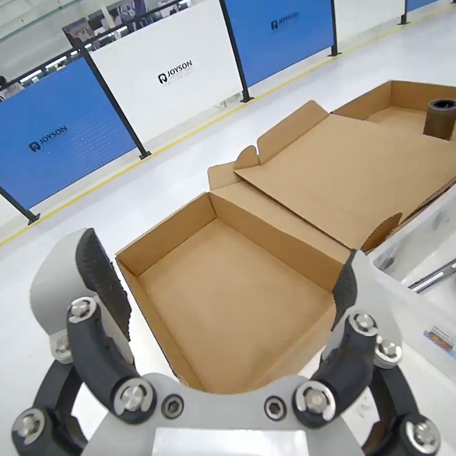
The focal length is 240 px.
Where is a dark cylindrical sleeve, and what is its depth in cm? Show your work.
Location: (441, 116)
Edges: (426, 114), (455, 121)
Span in pixels = √((455 - 426)² + (121 - 114)²) = 30 px
Real span ≈ 5.2 cm
Depth = focal length × real span / span in pixels = 240 × 5.2 / 30 = 41.6 cm
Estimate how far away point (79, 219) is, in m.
2.136
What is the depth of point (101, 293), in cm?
8.8
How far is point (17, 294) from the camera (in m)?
1.716
